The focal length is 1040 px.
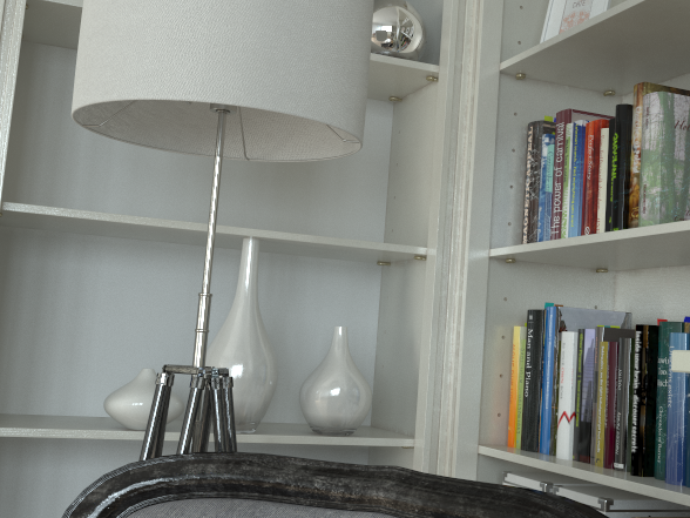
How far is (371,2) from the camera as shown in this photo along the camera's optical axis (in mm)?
1558

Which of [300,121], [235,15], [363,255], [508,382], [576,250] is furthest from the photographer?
[363,255]

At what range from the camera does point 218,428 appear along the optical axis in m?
1.50

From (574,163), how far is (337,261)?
71 centimetres

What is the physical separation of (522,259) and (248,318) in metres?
0.59

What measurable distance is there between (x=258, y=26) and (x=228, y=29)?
4cm

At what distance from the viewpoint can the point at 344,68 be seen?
4.82 feet

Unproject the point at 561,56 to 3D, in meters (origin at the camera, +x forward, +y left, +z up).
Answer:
(2.09, -0.44, 0.41)

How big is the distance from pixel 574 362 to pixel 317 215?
82 centimetres

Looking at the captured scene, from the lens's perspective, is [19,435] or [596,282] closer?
[19,435]

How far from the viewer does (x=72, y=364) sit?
233 cm

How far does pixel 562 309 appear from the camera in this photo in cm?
204

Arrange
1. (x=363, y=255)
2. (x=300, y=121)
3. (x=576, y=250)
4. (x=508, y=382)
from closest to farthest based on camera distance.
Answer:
1. (x=300, y=121)
2. (x=576, y=250)
3. (x=508, y=382)
4. (x=363, y=255)

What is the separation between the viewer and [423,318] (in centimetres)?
224

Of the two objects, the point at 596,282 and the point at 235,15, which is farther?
the point at 596,282

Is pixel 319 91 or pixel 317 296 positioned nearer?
pixel 319 91

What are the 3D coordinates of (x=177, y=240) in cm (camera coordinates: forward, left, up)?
(233, 36, 4)

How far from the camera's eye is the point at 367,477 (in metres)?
1.28

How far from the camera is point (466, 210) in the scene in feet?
7.28

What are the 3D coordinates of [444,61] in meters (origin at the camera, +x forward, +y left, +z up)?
(2.26, -0.22, 0.43)

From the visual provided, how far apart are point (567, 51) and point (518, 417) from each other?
0.76 meters

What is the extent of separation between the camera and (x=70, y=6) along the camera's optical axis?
6.73 feet

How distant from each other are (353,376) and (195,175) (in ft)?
2.04
